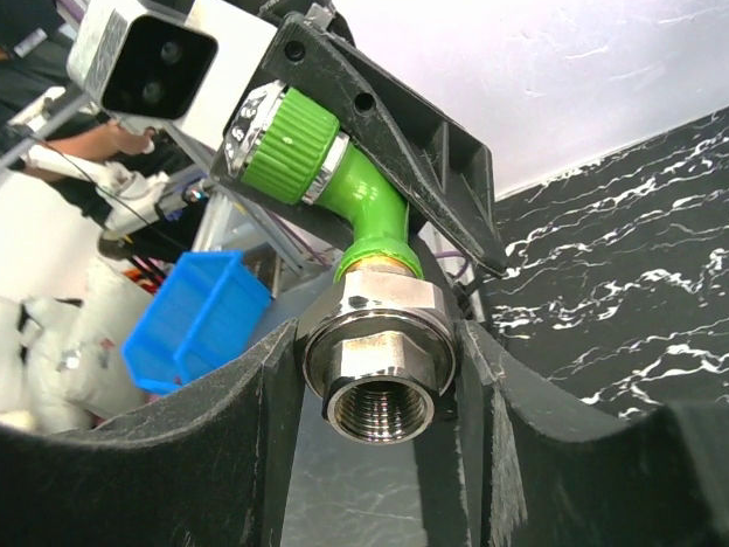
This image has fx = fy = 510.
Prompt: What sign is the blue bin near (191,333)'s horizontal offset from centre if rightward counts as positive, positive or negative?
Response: negative

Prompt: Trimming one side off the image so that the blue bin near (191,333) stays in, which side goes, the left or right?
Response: right

